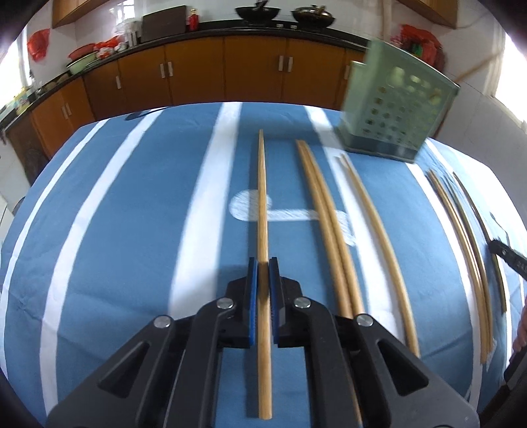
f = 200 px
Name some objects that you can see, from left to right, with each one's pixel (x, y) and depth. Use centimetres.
wooden cabinet: [144, 74], 93.9 cm
wooden cabinet: [195, 67], 97.8 cm
wooden cabinet: [253, 65], 100.3 cm
wooden cabinet: [312, 75], 105.9 cm
wooden cabinet: [351, 55], 90.8 cm
green plastic basket: [394, 100], 16.2 cm

